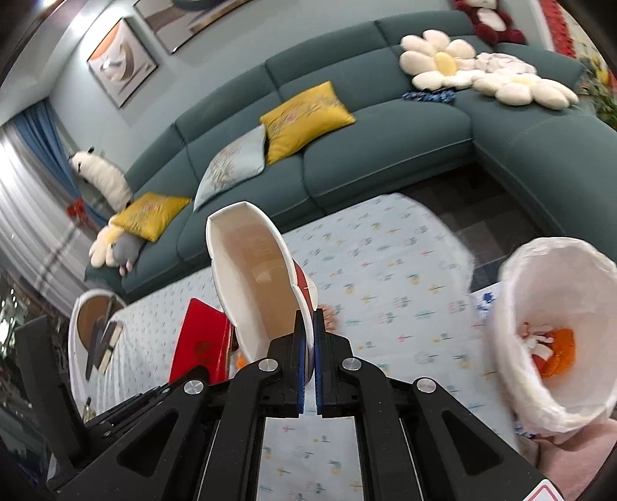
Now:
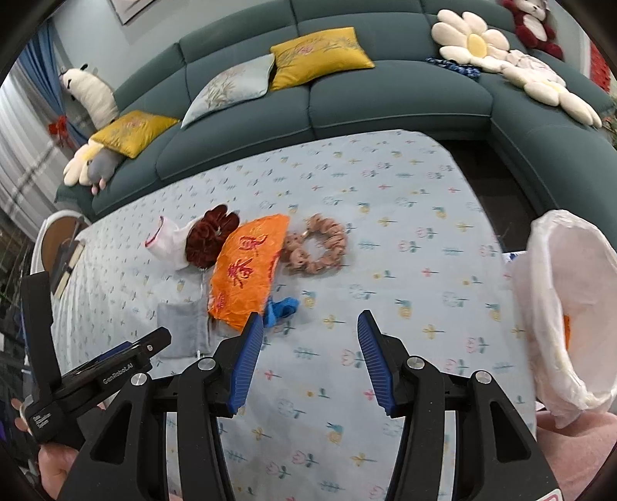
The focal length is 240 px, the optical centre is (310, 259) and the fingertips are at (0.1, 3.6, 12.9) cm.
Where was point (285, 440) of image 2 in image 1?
[299, 475]
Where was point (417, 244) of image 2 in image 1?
[394, 314]
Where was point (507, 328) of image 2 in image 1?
[476, 374]
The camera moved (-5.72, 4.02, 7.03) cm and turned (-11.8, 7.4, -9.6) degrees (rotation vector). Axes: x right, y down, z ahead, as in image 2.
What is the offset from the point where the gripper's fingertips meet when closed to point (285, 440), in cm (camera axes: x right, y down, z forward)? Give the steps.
Match in image 1: (299, 475)
Lens distortion: too large to triangulate
Depth by eye ≈ 17.3 cm
Right of the camera ≈ -2.3 cm
Down from the camera ≈ 16.6 cm
From the fingertips = (right, down, depth) − fingertips = (-2.3, 16.6, 17.3) − (0.1, 3.6, 12.9) = (-2.4, 13.0, 4.4) cm
Between the fingers? no
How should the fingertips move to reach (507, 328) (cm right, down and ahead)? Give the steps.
Match in image 1: (476, 374)
Lens distortion: too large to triangulate
Depth by eye ≈ 16.8 cm
Right of the camera ≈ 19.3 cm
Down from the camera ≈ 6.8 cm
From the fingertips = (right, down, depth) − fingertips = (19.3, 6.8, 16.8) − (0.1, 3.6, 12.9) = (19.2, 3.2, 3.9) cm
Between the fingers? no
